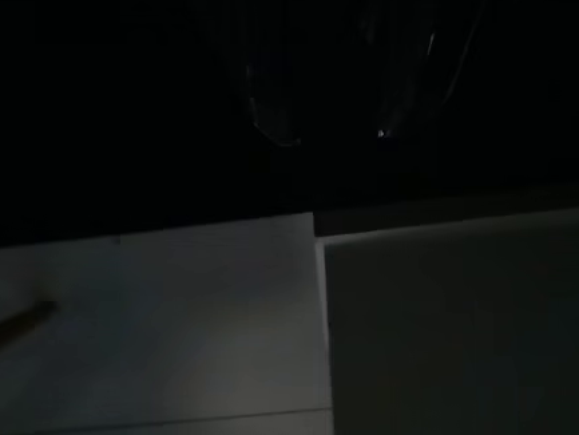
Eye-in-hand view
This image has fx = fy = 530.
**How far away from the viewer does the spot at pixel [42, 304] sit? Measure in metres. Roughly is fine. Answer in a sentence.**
The spot at pixel [42, 304] lies at roughly 0.69 m from the camera.

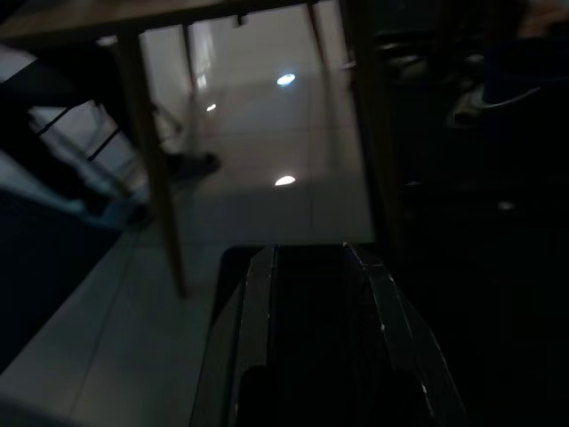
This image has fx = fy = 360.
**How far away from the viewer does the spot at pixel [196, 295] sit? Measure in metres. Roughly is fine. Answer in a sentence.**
The spot at pixel [196, 295] lies at roughly 0.95 m from the camera.

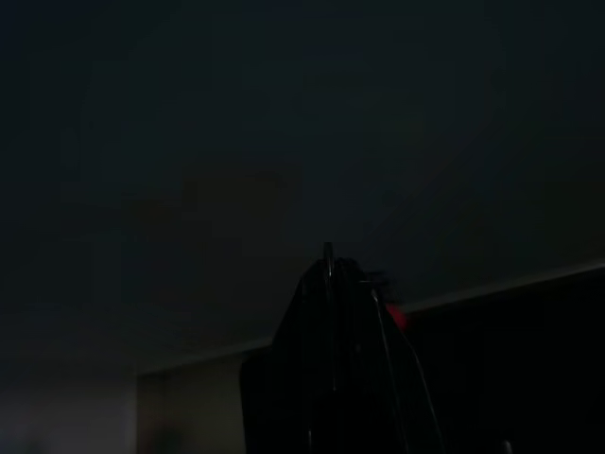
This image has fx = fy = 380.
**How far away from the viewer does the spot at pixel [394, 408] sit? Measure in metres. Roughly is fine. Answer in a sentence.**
The spot at pixel [394, 408] lies at roughly 0.06 m from the camera.

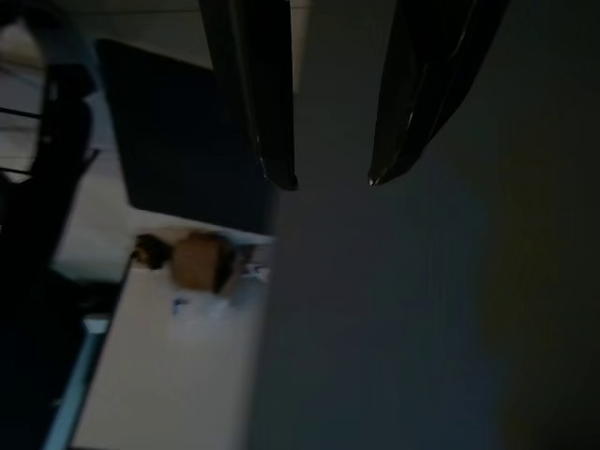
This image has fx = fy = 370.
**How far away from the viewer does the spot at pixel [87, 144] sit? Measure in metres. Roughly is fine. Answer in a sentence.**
The spot at pixel [87, 144] lies at roughly 0.92 m from the camera.

